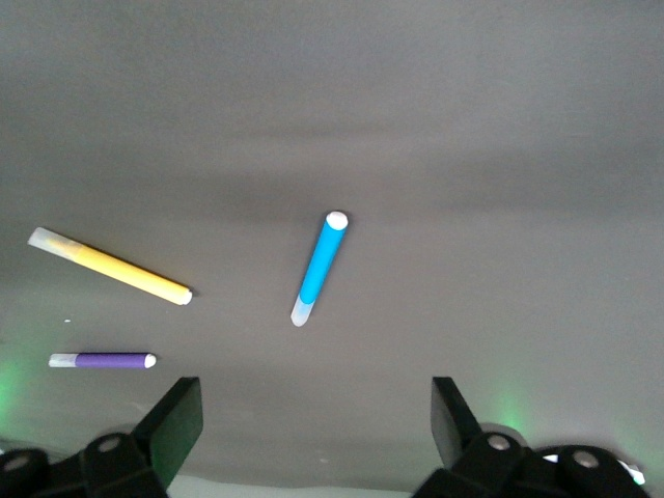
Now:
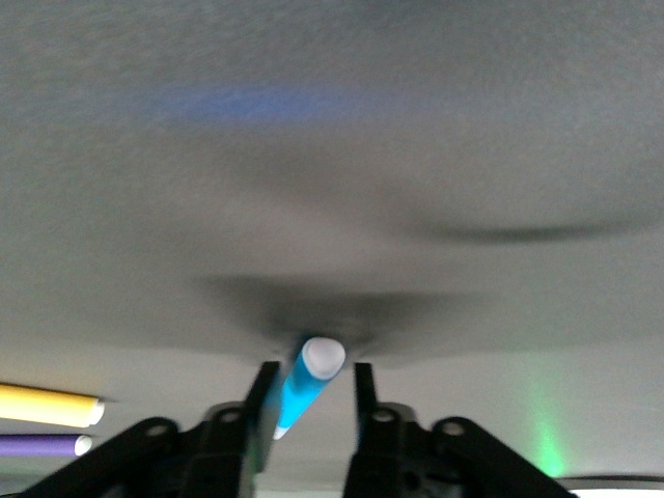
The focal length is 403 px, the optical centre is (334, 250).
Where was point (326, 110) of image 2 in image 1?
[342, 81]
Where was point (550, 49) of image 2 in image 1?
[404, 64]
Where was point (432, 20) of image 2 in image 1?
[371, 55]
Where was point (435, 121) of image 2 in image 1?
[375, 86]
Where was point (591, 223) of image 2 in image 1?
[439, 134]
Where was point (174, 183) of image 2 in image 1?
[288, 109]
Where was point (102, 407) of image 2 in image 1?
[189, 294]
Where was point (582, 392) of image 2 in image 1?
[485, 283]
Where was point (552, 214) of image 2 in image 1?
[423, 128]
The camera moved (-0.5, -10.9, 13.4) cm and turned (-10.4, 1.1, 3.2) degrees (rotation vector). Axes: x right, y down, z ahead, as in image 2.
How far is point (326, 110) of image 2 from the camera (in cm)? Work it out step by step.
In image 1: (342, 81)
Lens distortion: small
Corrected for the turn = (342, 81) rotated by (10.4, -1.1, -3.2) degrees = (322, -13)
Shift in y = -13 − 110 = -123 px
Pixels from centre = -13 − 250 = -263 px
Depth = (focal length × move down − pixels from centre × move ahead) / shift = (403 × (-10.9) − (-263) × 13.4) / (-123) = (-4392.7 − (-3524.2)) / (-123) = -868.5 / (-123) = 7.1 cm
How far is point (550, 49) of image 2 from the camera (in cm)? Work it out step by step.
In image 1: (404, 64)
Lens distortion: small
Corrected for the turn = (404, 64) rotated by (10.4, -1.1, -3.2) degrees = (390, -37)
Shift in x = 390 − 550 = -160 px
Pixels from centre = 390 − 334 = 56 px
Depth = (focal length × move right − pixels from centre × move ahead) / shift = (403 × (-0.5) − 56 × 13.4) / (-160) = (-201.5 − 750.4) / (-160) = -951.9 / (-160) = 5.9 cm
